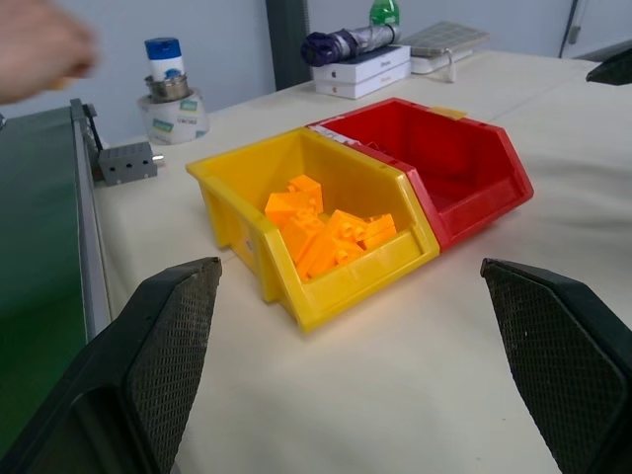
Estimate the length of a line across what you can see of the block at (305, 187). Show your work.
Actual size ≈ 3.7 cm
Edges: (293, 178), (322, 201)
Size in pixels = sqrt((322 - 293)^2 + (201 - 178)^2) = 37 px
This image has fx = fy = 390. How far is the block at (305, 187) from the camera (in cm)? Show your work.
Distance = focal length * actual size / size in pixels = 390 * 3.7 / 37 = 39.0 cm
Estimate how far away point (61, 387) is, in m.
0.056
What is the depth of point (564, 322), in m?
0.070
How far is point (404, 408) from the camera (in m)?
0.213
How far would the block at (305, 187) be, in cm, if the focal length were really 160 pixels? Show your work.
Distance = focal length * actual size / size in pixels = 160 * 3.7 / 37 = 16.0 cm
